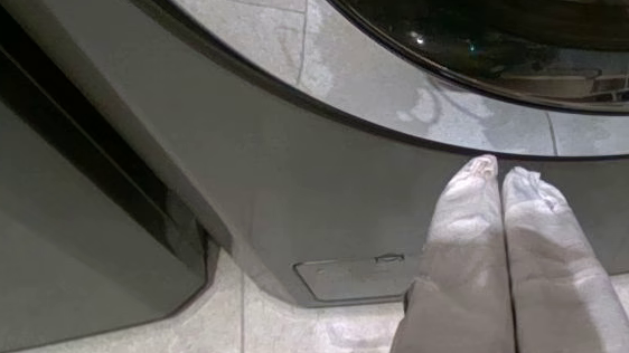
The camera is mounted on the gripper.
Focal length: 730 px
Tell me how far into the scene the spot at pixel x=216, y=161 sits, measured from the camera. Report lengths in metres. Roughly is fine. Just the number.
0.45
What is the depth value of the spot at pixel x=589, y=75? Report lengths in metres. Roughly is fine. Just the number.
0.37
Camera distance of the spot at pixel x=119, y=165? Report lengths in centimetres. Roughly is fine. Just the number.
58
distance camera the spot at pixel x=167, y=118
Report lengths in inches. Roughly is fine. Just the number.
16
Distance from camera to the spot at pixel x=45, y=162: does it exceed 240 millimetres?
Yes.
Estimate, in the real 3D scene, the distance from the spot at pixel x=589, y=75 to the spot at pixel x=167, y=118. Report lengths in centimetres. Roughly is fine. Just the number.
22
